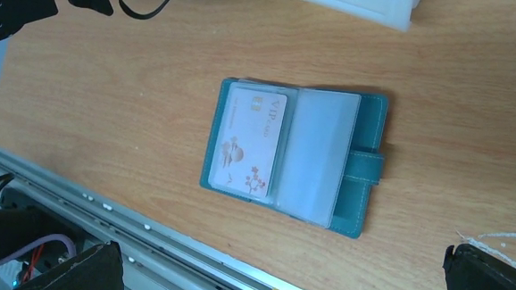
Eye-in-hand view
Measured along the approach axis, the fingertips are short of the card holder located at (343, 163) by 13.3 centimeters.
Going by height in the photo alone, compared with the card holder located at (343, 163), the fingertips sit lower.
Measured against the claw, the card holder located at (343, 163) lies right.
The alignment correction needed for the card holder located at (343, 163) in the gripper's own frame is 4.0 centimeters right and 4.5 centimeters down.
